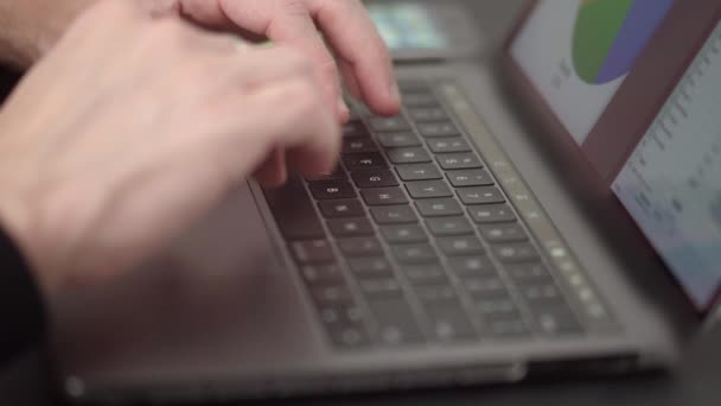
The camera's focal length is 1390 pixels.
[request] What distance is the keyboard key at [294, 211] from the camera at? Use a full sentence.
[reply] From the lens, the keyboard key at [294, 211] is about 22.8 inches away.
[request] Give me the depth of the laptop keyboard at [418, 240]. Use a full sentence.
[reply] Looking through the camera, the laptop keyboard at [418, 240] is about 22.2 inches away.
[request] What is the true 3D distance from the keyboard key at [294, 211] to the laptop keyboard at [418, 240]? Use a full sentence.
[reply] The actual distance between the keyboard key at [294, 211] and the laptop keyboard at [418, 240] is close to 2.1 inches.
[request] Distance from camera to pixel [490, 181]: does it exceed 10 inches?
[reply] Yep.
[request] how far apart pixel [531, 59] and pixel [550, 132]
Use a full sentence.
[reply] The actual distance between pixel [531, 59] and pixel [550, 132] is close to 2.3 inches.
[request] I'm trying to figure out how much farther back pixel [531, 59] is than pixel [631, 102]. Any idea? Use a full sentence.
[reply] With pixel [631, 102] set to zero depth, pixel [531, 59] sits at 3.9 inches.
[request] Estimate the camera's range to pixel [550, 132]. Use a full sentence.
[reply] The estimated depth of pixel [550, 132] from the camera is 26.0 inches.
